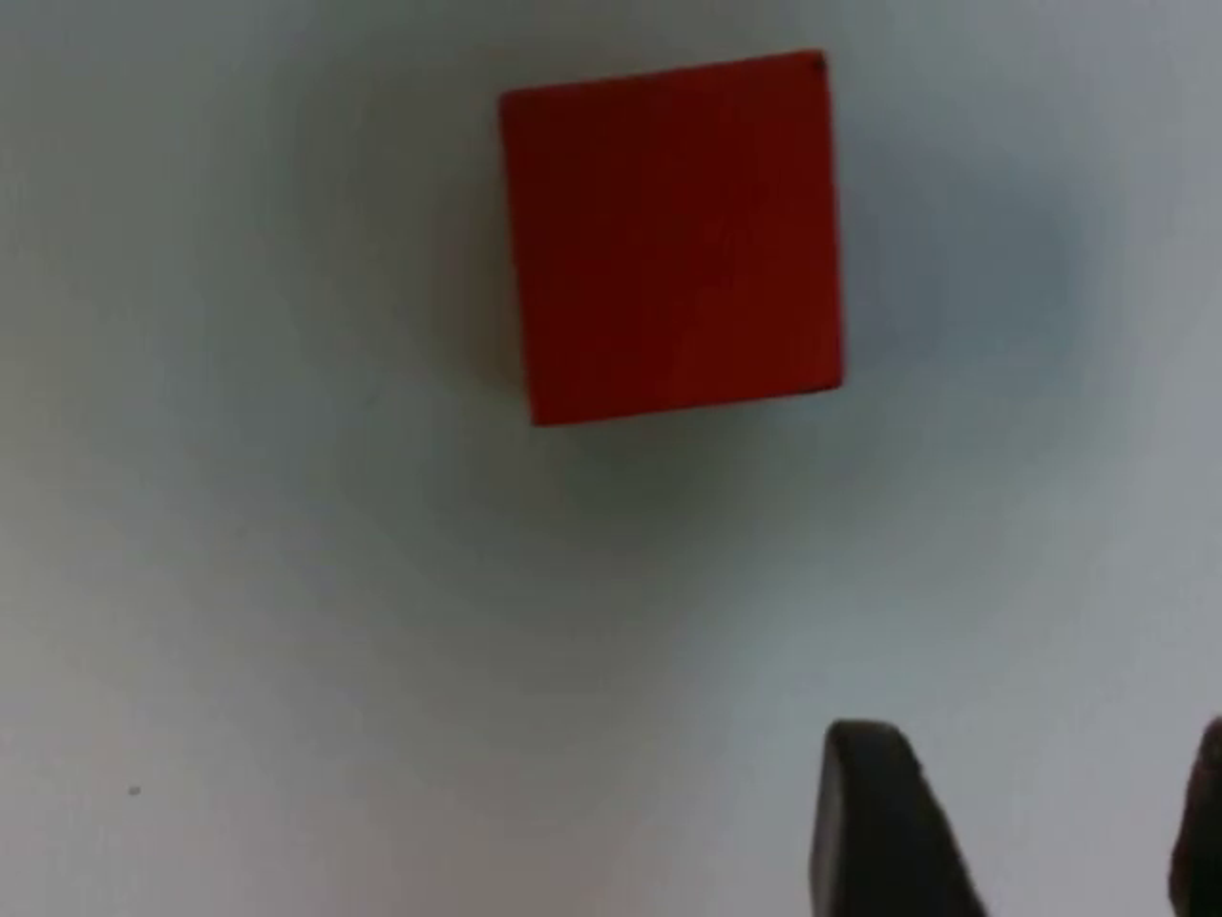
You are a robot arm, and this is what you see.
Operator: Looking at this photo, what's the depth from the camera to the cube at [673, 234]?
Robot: Roughly 7.0 in.
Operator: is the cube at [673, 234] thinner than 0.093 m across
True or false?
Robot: True.
